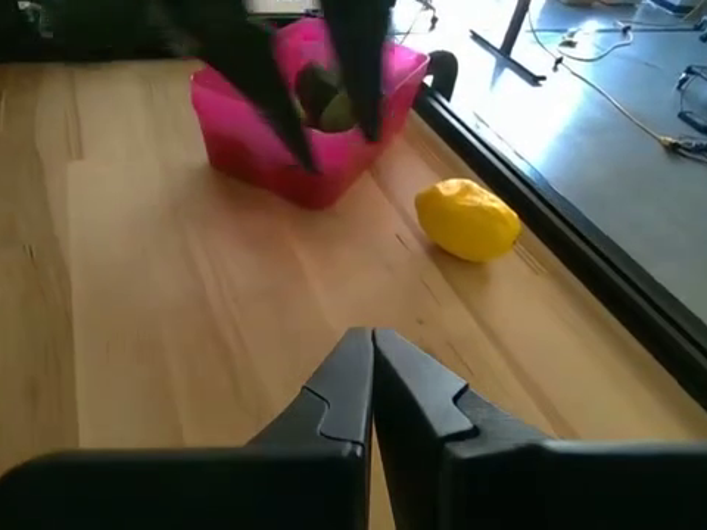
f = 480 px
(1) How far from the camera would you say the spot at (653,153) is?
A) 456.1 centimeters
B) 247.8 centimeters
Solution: B
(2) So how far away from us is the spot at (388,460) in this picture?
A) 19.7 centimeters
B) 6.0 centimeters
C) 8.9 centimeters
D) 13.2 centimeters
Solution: C
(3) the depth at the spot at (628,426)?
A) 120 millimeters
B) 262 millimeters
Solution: B
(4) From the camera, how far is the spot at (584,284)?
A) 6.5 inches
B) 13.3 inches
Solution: B
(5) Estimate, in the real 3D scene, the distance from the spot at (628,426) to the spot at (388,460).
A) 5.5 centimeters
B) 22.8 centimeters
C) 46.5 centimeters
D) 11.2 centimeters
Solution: B
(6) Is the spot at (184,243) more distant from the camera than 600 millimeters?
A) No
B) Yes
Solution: A
